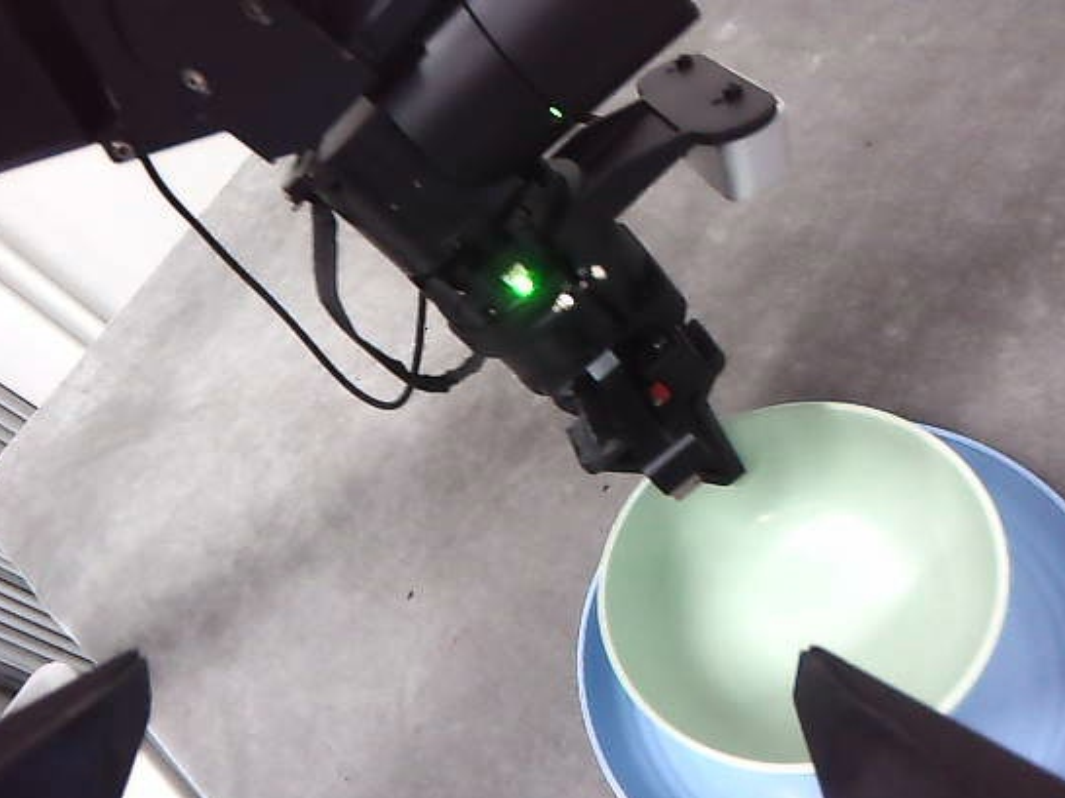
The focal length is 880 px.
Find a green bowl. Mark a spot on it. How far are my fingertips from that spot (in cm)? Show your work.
Where the fingertips would meet: pixel (479, 676), depth ≈ 12.3 cm
Green bowl: pixel (857, 545), depth ≈ 36.1 cm
Forward = object depth - fingertip depth = 36.1 - 12.3 = 23.8 cm
Right of the fingertips ≈ 15.7 cm
Down from the fingertips ≈ 0.3 cm
Total distance = √(forward² + right² + down²) = √(23.8² + 15.7² + 0.3²) = 28.5 cm
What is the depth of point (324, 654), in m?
0.490
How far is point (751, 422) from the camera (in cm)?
35.4
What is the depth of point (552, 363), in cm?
28.3
